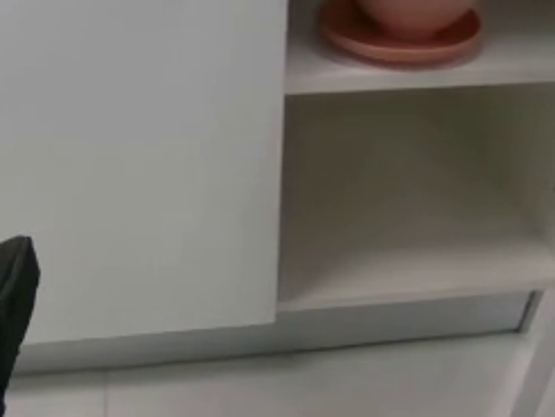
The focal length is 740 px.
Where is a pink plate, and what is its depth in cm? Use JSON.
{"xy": [395, 50], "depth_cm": 70.5}
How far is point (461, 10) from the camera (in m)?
0.72
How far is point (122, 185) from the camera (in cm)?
70.7
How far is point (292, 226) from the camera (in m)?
0.91
